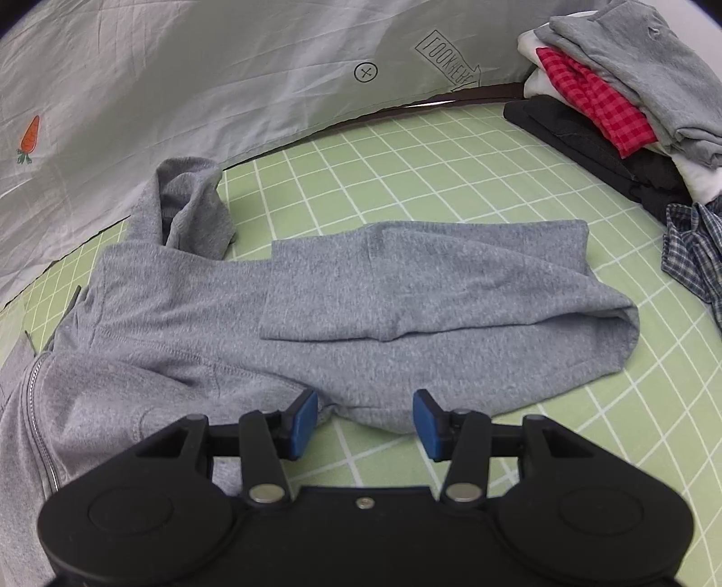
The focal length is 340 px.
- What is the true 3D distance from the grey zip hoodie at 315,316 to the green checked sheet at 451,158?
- 25 cm
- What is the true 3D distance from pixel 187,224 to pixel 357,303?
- 15 cm
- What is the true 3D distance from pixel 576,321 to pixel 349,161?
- 28 cm
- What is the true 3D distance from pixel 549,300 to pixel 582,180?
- 22 cm
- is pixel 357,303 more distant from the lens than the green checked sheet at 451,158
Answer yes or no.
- no
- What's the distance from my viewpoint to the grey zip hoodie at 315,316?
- 19 cm
